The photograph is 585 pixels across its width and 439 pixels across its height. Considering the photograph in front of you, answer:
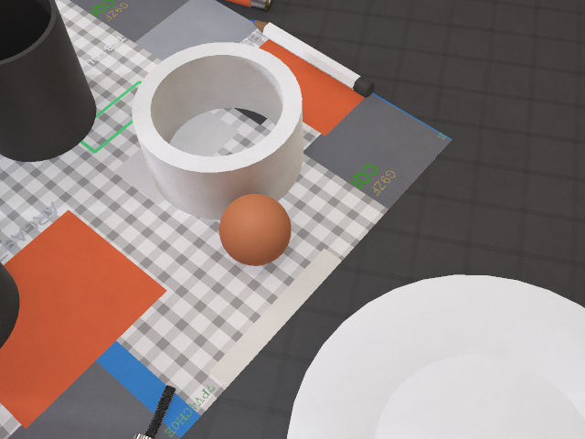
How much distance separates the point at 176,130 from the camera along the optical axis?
1.500 ft

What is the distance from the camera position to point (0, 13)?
0.433 meters

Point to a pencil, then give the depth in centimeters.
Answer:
(316, 58), 47.5 centimeters

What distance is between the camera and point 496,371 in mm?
364

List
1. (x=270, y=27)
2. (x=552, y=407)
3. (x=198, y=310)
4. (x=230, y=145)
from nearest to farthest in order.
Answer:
(x=552, y=407)
(x=198, y=310)
(x=230, y=145)
(x=270, y=27)

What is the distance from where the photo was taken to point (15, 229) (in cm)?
42.3

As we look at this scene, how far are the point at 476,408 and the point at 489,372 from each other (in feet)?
0.067

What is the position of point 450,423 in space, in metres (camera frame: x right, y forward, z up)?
(0.078, 0.351, -0.100)

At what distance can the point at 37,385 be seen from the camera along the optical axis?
0.371 meters

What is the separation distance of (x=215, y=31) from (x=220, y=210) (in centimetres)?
15.8

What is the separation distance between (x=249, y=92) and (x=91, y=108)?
0.336 feet

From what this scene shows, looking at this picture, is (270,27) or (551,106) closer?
(551,106)

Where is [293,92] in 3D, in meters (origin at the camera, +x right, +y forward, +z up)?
(0.001, 0.409, 0.073)

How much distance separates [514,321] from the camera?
371 mm

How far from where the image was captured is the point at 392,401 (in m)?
0.357

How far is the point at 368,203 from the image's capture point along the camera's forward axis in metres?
0.424

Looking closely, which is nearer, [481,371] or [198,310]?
[481,371]

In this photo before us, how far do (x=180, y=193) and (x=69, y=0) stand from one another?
0.215m
